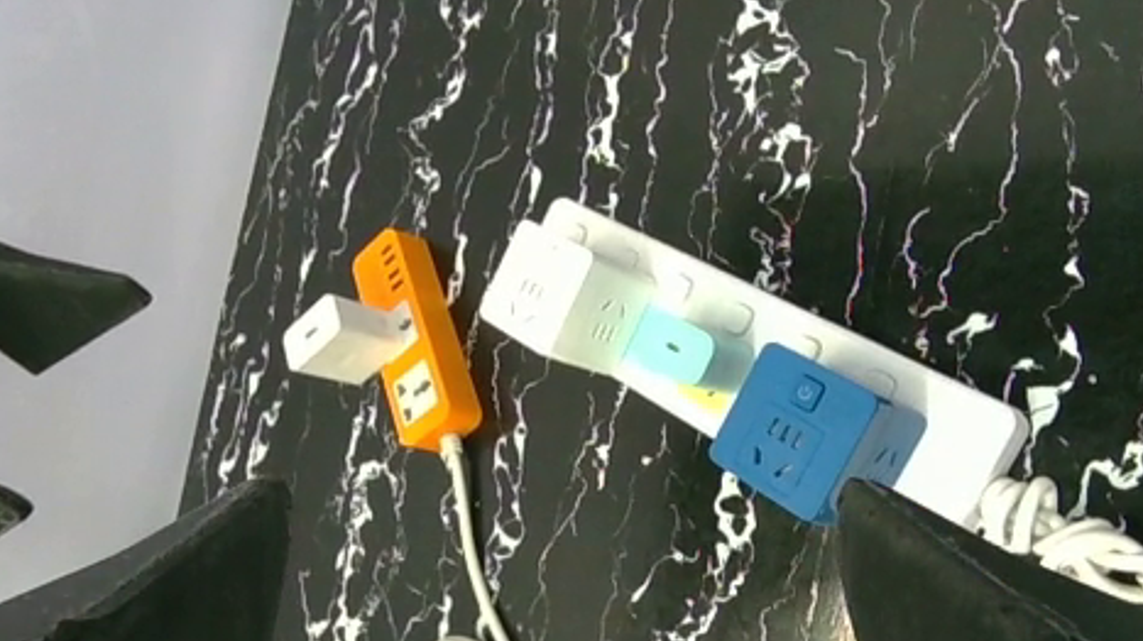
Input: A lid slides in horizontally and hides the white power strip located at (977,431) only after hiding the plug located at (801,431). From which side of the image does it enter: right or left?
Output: left
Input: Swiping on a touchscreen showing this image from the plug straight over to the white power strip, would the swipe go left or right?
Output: right
